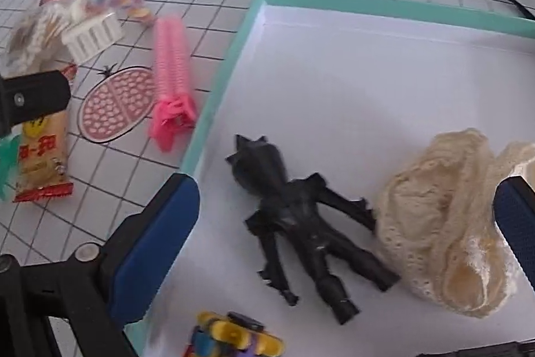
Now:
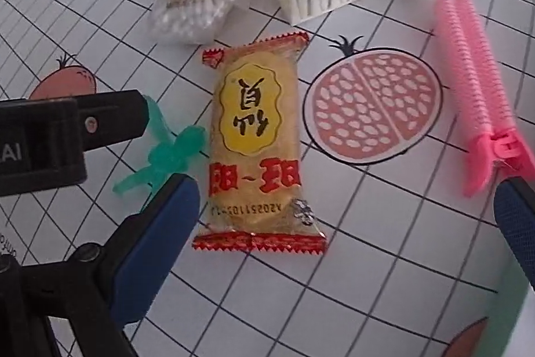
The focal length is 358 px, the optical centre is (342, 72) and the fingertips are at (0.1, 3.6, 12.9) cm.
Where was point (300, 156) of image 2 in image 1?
[72, 142]
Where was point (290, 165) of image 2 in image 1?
[51, 138]
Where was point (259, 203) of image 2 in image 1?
[37, 163]
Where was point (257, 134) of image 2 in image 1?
[39, 124]
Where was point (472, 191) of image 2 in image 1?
[165, 146]
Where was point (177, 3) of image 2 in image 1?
[11, 62]
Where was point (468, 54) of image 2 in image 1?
[162, 56]
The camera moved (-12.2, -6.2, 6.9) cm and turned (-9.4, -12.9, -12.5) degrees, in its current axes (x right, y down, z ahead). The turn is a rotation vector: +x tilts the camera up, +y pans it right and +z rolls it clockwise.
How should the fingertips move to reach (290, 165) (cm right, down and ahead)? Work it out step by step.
Match in image 1: (51, 138)
Lens distortion: large, but it mostly cancels out here
Without the rotation = (51, 138) rotated by (9.4, 12.9, 12.5) degrees = (166, 27)
Disparity in y = 27 - 165 = -138 px
Pixels from centre = 27 - 72 = -45 px
Depth = (focal length * move down - pixels from centre * move ahead) / disparity = (358 * (-6.2) - (-45) * 6.9) / (-138) = (-2219.6 - (-310.5)) / (-138) = -1909.1 / (-138) = 13.8 cm
Right of the camera = (x - centre x) * depth / focal length = (290 - 342) * 13.8 / 358 = -2.0 cm
Down from the camera = (y - centre y) * depth / focal length = (165 - 72) * 13.8 / 358 = 3.6 cm
Offset = (right, down, depth) - fingertips = (-2.0, 3.6, 13.8) - (0.1, 3.6, 12.9) = (-2.1, 0.0, 0.9) cm
Would closing now pinch that exact spot? maybe
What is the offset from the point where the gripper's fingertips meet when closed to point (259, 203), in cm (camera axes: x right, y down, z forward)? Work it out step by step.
Match in image 1: (37, 163)
Lens distortion: large, but it mostly cancels out here
Without the rotation = (37, 163) rotated by (9.4, 12.9, 12.5) degrees = (154, 45)
Disparity in y = 45 - 203 = -158 px
Pixels from centre = 45 - 72 = -27 px
Depth = (focal length * move down - pixels from centre * move ahead) / disparity = (358 * (-6.2) - (-27) * 6.9) / (-158) = (-2219.6 - (-186.3)) / (-158) = -2033.3 / (-158) = 12.9 cm
Right of the camera ~ -3.2 cm
Down from the camera ~ 5.0 cm
Offset = (right, down, depth) - fingertips = (-3.2, 5.0, 12.9) - (0.1, 3.6, 12.9) = (-3.3, 1.4, 0.0) cm
Would closing now pinch that exact spot? maybe
